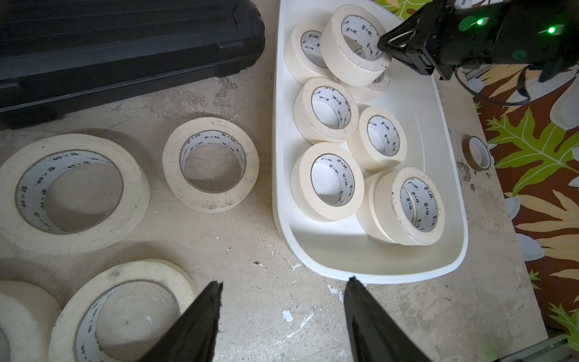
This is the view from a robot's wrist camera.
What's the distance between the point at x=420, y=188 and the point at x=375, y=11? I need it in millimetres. The point at x=420, y=188 and the point at x=375, y=11 are 338 mm apart.
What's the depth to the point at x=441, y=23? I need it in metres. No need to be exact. The estimated depth of the point at x=441, y=23 from the camera is 0.25 m.
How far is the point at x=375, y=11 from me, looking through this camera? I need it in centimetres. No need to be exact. Seen from the camera, the point at x=375, y=11 lies at a depth of 41 cm.
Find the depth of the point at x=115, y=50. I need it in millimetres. Relative to the camera, the point at x=115, y=50 sits at a depth of 214 mm.
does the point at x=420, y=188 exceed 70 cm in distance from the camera no
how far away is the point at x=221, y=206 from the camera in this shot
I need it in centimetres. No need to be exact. Seen from the camera, the point at x=221, y=206 lies at a depth of 25 cm.
